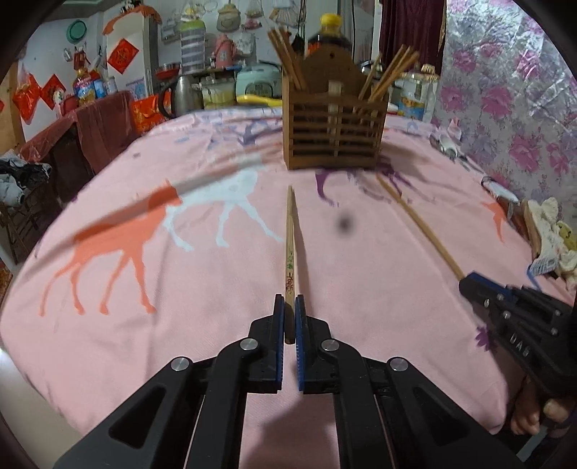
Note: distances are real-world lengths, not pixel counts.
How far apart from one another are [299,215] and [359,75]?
260 mm

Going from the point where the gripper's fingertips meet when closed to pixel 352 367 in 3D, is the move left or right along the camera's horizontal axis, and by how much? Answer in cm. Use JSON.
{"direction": "right", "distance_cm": 2.2}

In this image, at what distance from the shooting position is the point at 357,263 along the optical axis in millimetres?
189

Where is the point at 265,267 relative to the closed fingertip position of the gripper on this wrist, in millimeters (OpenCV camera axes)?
(-20, -16, 53)

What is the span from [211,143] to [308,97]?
24.2 cm

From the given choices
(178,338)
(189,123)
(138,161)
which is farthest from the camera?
(189,123)

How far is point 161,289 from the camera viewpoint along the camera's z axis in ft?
0.53

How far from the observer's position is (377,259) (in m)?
0.19

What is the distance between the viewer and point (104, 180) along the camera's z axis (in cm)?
31.3

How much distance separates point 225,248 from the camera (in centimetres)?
19.8

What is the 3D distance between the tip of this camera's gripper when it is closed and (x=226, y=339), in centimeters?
5.2

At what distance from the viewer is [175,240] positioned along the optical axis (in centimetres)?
20.2

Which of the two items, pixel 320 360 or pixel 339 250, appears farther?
pixel 339 250

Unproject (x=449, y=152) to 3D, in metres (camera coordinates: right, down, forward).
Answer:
(0.450, -0.262, 0.468)

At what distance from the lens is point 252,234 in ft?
0.69

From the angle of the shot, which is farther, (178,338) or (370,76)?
(370,76)

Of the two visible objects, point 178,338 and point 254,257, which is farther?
point 254,257

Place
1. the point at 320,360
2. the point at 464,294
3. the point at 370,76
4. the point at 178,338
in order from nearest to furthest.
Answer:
the point at 320,360 → the point at 178,338 → the point at 464,294 → the point at 370,76

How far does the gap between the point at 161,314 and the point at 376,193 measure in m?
0.28

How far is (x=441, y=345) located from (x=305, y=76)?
36.4cm

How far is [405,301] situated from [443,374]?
7.0cm

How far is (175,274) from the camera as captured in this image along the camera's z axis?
0.17 m

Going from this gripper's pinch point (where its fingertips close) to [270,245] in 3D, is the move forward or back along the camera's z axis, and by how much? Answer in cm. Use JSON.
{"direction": "forward", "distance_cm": 7.1}

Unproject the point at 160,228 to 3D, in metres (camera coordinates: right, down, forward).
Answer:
(-0.143, -0.019, 0.214)

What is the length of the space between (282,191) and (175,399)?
246 mm

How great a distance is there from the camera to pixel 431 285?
0.557 ft

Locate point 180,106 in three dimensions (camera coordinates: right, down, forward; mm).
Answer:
(-500, -633, 779)
